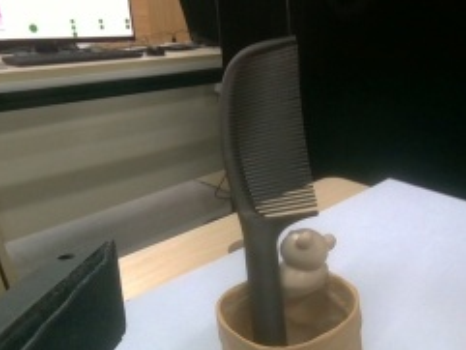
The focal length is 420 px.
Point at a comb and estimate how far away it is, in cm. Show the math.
Location: (262, 124)
Edges: (232, 197), (311, 187)
Size in the image = sqrt((311 - 232)^2 + (197 - 187)^2) = 80 px
Real size ≈ 4.3 cm
Depth = focal length * real size / size in the image = 420 * 4.3 / 80 = 22.6 cm
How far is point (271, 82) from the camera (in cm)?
22.7
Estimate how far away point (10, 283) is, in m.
1.310
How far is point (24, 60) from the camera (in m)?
1.256
